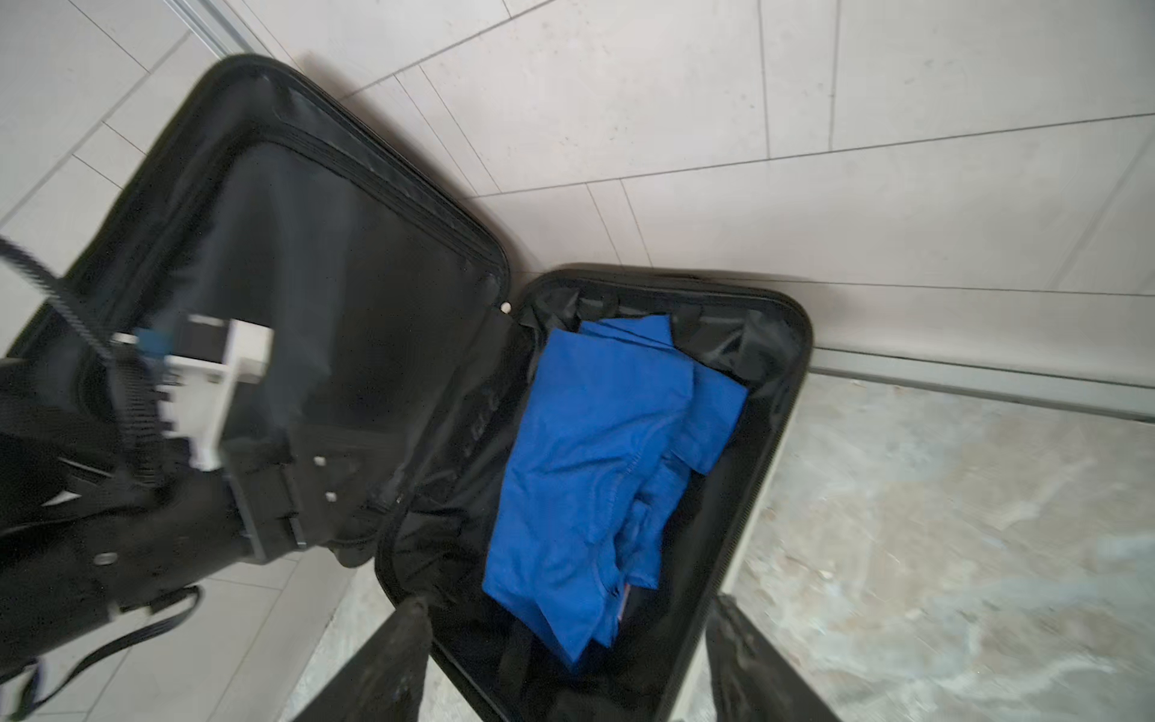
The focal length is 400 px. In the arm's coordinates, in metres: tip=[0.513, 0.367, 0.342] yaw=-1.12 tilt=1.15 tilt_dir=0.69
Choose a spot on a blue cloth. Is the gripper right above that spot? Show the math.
Blue cloth: at (631, 414)
Spot straight below the gripper: (734, 674)
Error right in the picture ≈ -0.034 m
Error up in the picture ≈ 0.189 m
Picture right, in the arm's axes = (cos(yaw), sin(yaw)) = (cos(-1.12), sin(-1.12)) = (0.436, -0.900)
Picture up, in the arm's axes = (-sin(yaw), cos(yaw)) = (0.900, 0.436)
Move = error right × picture right + error up × picture up = -0.034 × (0.436, -0.900) + 0.189 × (0.900, 0.436) = (0.155, 0.113) m
New position = tip + move = (0.513, 0.367) + (0.155, 0.113) = (0.668, 0.480) m
Length of the move = √(0.155² + 0.113²) = 0.192 m
Lined up (within 0.02 m)? 0.192 ≥ 0.02, so no
